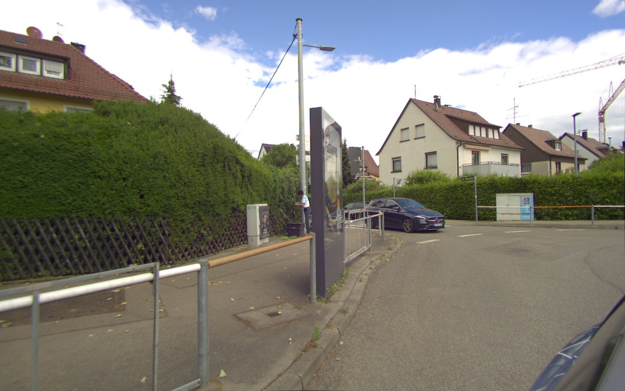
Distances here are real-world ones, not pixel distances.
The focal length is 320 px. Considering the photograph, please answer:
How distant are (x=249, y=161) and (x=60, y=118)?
4.37 meters

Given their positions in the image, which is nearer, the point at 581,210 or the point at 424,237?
the point at 424,237

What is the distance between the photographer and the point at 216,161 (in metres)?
7.43

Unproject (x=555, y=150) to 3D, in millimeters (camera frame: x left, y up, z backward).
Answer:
(-27798, 4468, -36387)

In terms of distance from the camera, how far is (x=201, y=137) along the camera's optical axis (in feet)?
22.3

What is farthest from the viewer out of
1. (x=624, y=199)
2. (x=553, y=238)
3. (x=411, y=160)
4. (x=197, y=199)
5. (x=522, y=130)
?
(x=522, y=130)

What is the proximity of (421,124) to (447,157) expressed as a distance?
445cm

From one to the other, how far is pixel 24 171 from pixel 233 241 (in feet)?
14.7

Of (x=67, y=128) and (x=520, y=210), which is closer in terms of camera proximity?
(x=67, y=128)

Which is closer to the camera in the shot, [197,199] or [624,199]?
[197,199]

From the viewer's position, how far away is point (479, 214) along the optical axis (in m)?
18.4

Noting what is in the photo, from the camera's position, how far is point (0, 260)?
15.8ft

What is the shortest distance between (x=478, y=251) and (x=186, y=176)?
25.2 ft

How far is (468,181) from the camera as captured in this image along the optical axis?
2113cm

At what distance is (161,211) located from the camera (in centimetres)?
590

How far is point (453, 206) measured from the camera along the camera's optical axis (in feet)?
72.0

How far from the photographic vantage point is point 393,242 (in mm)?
9625

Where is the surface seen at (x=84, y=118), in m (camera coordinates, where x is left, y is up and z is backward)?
(4.04, 1.27, -5.84)

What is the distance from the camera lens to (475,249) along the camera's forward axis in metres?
9.01

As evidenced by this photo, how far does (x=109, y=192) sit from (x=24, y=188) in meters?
1.11

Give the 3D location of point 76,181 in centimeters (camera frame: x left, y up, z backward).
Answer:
(375, 15, -523)

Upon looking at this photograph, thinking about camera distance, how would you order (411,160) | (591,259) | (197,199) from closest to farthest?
(197,199), (591,259), (411,160)

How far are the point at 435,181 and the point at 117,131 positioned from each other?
21763 millimetres
